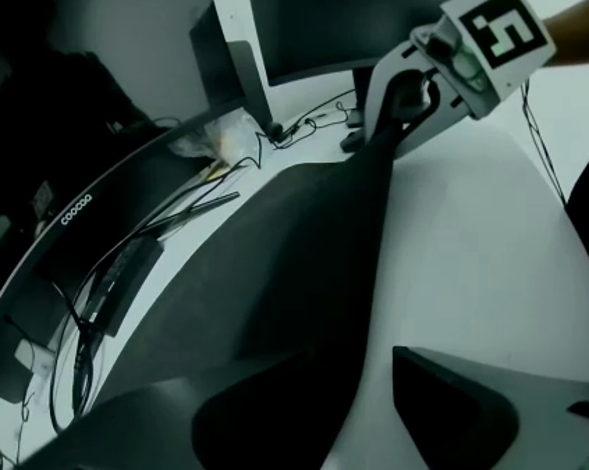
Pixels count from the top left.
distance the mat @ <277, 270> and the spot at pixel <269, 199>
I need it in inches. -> roughly 4.9 in
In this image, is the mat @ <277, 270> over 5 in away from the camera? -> yes
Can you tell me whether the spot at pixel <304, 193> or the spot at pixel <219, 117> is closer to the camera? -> the spot at pixel <304, 193>
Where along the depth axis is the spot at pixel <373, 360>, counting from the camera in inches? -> roughly 4.0 in
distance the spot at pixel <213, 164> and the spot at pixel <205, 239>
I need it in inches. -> roughly 10.0 in
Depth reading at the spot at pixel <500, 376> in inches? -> roughly 2.7 in
